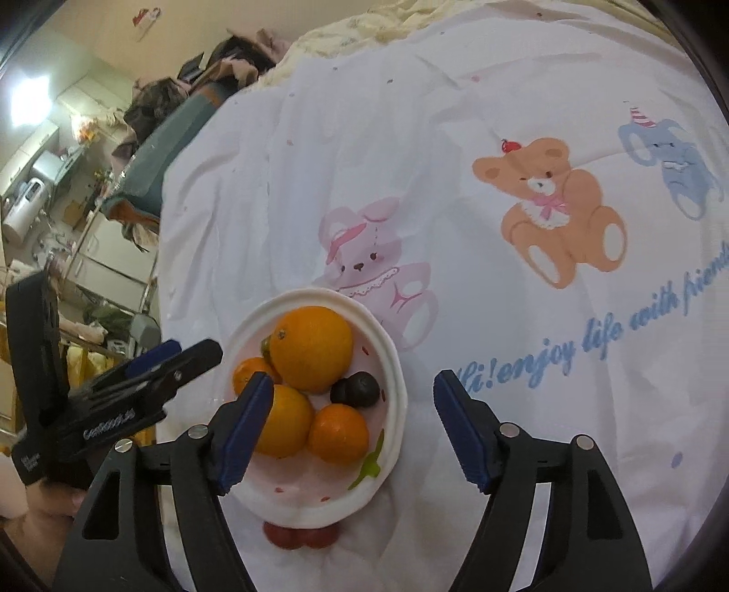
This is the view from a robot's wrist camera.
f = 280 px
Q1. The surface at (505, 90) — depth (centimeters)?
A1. Around 20.4 cm.

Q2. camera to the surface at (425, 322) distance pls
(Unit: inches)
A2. That's 7.4 in.

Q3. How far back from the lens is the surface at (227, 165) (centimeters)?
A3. The depth is 44.0 cm.

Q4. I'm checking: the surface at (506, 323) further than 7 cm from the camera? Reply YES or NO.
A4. YES.

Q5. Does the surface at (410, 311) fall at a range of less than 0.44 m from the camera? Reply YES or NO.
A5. YES.

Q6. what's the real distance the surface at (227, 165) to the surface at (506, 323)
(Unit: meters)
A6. I get 0.513 m.

